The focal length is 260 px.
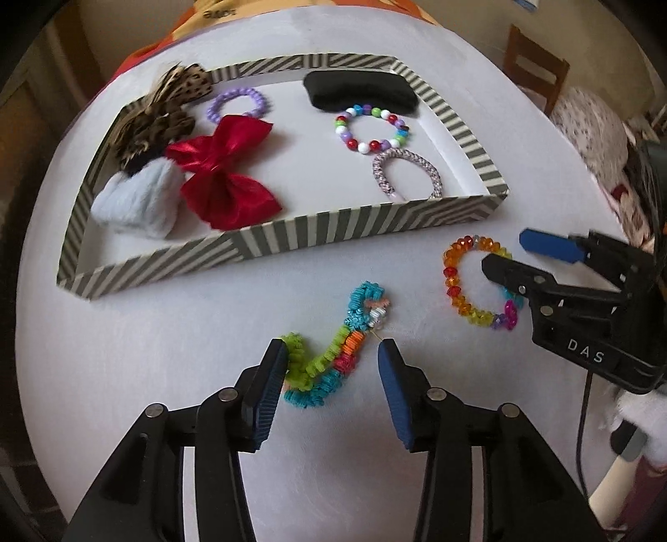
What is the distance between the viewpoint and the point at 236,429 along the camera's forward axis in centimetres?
6.5

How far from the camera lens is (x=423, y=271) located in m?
0.156

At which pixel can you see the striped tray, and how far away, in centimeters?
(267, 242), 13.4 centimeters

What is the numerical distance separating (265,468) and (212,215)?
152 millimetres

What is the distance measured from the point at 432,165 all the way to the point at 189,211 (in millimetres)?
187

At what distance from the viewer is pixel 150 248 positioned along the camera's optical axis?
0.148 metres

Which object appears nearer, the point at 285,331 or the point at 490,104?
the point at 285,331

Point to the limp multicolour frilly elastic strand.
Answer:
[333, 346]

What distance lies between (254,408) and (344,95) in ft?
0.817

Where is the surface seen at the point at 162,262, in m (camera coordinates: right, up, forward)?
(-0.096, 0.010, 0.120)

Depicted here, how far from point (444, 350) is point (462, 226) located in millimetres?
93

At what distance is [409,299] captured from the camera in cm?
14.9

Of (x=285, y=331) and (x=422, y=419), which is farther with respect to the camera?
(x=285, y=331)

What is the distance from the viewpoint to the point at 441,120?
0.619 feet

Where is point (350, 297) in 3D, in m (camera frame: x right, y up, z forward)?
(0.009, -0.010, 0.139)

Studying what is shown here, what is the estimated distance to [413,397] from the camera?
0.077 m

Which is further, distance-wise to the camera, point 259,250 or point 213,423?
point 259,250

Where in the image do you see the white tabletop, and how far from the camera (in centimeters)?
(125, 375), 11.8 centimeters

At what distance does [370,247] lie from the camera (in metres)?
0.159

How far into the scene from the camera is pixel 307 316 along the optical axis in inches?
5.59
